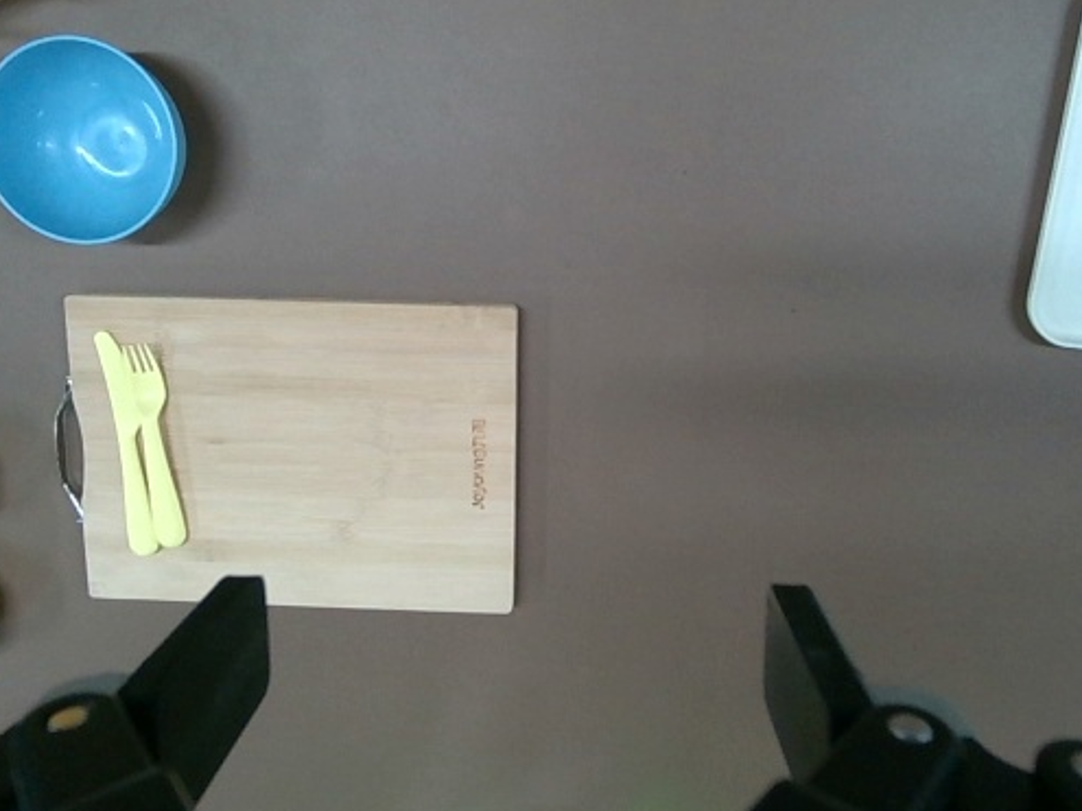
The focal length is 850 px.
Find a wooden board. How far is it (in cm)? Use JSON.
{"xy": [342, 431], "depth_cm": 62.5}
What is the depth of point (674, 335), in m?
0.622
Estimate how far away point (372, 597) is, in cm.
64.9
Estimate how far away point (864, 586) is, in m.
0.654
